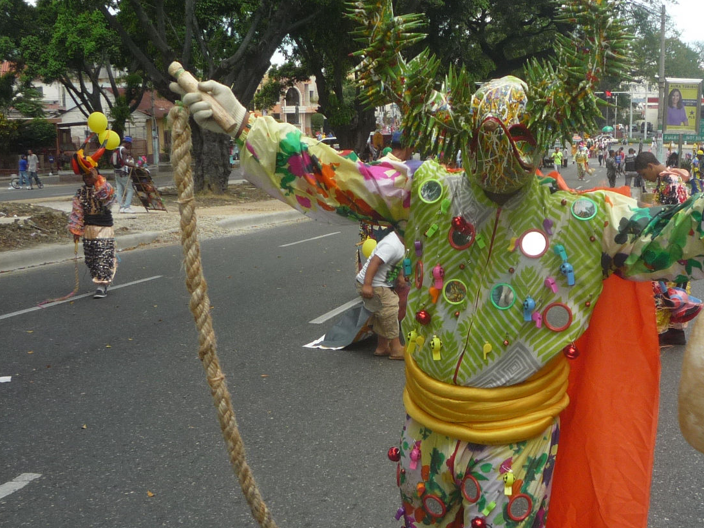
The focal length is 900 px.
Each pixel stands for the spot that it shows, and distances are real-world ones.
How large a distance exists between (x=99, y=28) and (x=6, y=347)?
65.2ft

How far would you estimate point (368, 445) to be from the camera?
5347 millimetres

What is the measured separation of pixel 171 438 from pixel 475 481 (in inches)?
137

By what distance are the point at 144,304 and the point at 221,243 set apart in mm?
7272

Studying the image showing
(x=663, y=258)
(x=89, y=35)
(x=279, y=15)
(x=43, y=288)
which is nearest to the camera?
(x=663, y=258)

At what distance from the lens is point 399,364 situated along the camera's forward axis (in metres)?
7.49

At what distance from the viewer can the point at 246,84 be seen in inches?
1012

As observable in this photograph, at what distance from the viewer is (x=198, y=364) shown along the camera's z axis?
740 cm

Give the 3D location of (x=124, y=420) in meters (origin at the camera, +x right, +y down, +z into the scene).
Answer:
(-1.44, 1.01, 5.99)

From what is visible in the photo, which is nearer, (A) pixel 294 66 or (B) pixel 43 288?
(B) pixel 43 288

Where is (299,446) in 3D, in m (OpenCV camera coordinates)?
(-0.31, 1.09, 5.39)

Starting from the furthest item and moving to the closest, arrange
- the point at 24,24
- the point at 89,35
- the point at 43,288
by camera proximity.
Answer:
the point at 24,24 → the point at 89,35 → the point at 43,288

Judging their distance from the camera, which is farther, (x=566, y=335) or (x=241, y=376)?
(x=241, y=376)

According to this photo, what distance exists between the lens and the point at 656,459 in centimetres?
508

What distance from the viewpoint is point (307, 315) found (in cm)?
949

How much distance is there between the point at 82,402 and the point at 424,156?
14.8ft

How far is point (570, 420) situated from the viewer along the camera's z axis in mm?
2756

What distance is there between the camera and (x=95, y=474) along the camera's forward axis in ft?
16.5

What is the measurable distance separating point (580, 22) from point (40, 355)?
6.56 metres

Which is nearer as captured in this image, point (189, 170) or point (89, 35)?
point (189, 170)

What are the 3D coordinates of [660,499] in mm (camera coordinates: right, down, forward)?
(1597, 1222, 4471)

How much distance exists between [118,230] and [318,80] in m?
20.8

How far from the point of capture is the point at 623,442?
264 centimetres
